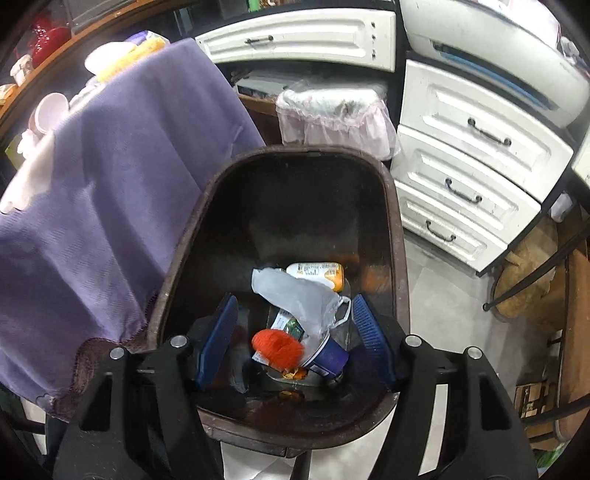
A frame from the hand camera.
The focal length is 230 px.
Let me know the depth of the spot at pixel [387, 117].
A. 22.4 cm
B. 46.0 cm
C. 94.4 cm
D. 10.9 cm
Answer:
B. 46.0 cm
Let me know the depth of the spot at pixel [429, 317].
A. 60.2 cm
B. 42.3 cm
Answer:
A. 60.2 cm
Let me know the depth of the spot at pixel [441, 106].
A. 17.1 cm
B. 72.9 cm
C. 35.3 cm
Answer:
C. 35.3 cm
